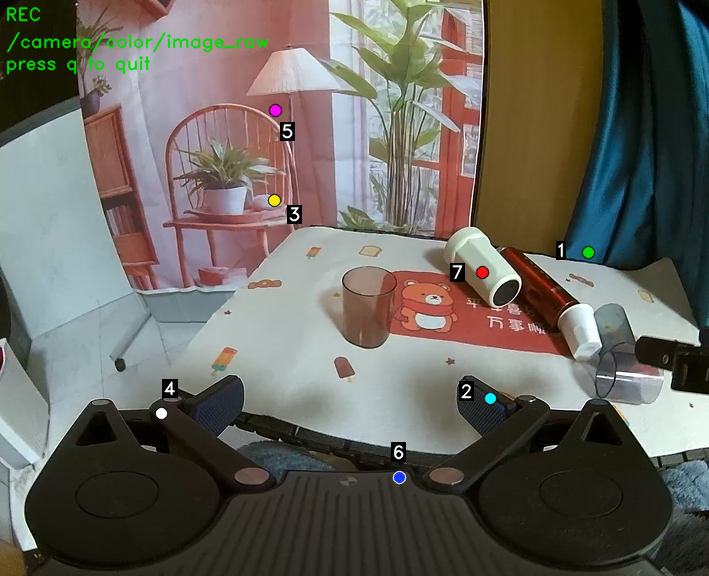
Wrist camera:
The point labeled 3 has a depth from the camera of 89 centimetres.
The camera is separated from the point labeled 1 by 64 centimetres.
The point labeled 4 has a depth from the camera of 8 centimetres.
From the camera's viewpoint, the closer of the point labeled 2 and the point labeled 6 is the point labeled 6.
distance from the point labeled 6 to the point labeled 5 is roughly 88 centimetres
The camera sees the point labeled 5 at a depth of 74 centimetres.
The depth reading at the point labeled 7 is 50 centimetres.
